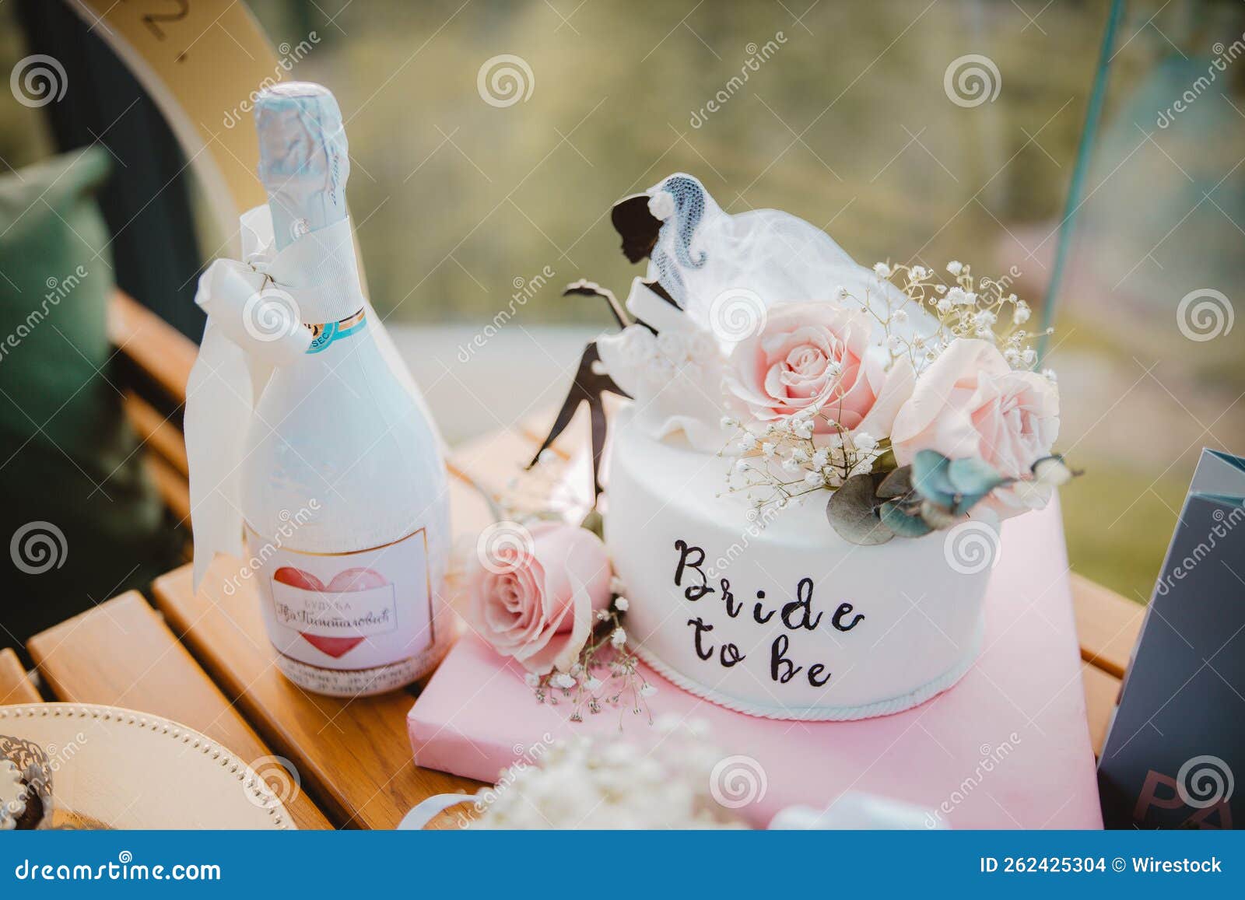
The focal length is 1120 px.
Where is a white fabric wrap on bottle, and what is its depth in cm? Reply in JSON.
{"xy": [253, 356], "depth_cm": 51.5}
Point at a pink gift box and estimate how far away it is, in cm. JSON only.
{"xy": [815, 762], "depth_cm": 52.0}
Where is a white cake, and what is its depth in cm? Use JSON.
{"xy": [809, 460], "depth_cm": 49.6}
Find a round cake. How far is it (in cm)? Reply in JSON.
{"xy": [777, 595], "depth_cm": 50.4}
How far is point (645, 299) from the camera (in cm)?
55.5
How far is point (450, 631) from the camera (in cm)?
59.5
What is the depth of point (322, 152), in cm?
45.1
